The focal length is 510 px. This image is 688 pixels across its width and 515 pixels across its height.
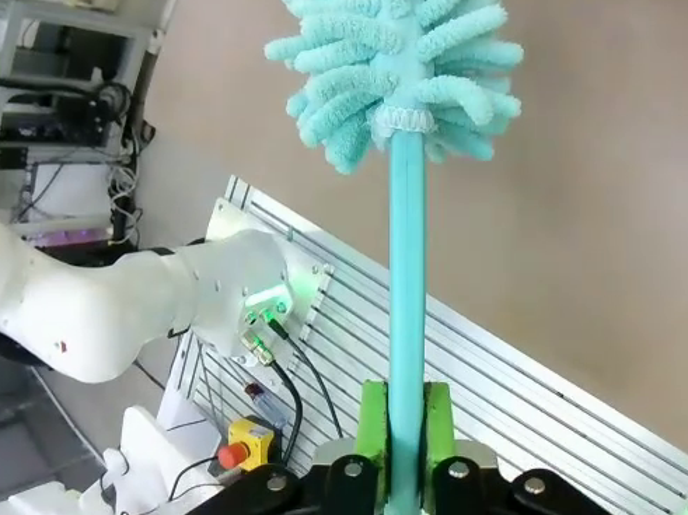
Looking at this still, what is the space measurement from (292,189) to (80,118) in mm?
1974

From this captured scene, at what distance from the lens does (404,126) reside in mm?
120

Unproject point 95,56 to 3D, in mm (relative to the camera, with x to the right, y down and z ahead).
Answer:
(-1140, -916, 2039)

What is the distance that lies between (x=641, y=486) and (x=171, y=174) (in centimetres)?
222.0

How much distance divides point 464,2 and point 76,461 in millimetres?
3727

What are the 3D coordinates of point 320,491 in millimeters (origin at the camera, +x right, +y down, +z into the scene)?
(-5, 48, 97)

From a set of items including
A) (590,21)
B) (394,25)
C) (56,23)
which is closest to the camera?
(394,25)

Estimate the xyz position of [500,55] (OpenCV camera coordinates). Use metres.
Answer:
(0.041, -0.053, 0.123)

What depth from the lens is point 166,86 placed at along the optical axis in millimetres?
743

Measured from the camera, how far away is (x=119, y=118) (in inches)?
87.95

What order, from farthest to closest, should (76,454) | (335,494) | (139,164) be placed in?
(76,454), (139,164), (335,494)

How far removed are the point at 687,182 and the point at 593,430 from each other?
32.9 centimetres

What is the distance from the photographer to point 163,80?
0.747 meters

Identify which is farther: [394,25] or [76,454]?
[76,454]

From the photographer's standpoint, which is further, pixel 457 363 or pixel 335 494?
pixel 457 363

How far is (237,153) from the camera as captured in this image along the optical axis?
25.80 inches

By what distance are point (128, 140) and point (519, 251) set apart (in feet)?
7.504

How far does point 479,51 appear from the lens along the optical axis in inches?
4.81

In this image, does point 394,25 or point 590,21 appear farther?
point 590,21

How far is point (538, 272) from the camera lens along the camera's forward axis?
43.1 cm

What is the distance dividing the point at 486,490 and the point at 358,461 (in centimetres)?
2.8

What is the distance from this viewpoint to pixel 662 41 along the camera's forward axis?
32.9 cm

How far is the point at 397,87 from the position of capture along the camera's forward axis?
0.396 ft
